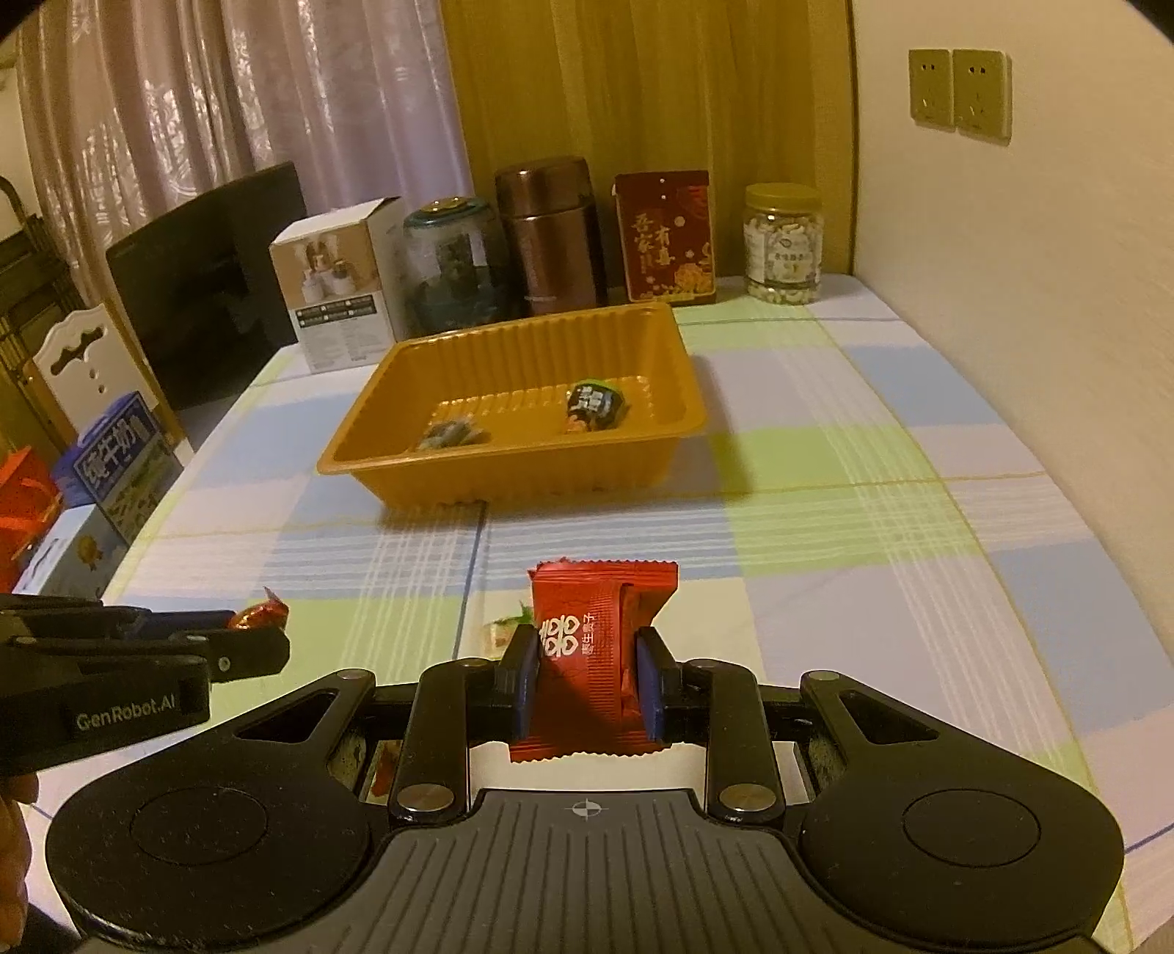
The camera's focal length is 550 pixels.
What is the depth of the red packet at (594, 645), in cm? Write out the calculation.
True size ≈ 5.1 cm
Edges: (586, 752), (602, 561)
Size in the image = √((602 − 586)² + (752 − 561)²) = 192 px
Distance from the camera = focal length × true size ÷ size in the image = 550 × 5.1 ÷ 192 = 14.6 cm
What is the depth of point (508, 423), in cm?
48.1
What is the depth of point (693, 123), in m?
0.544
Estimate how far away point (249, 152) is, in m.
1.124
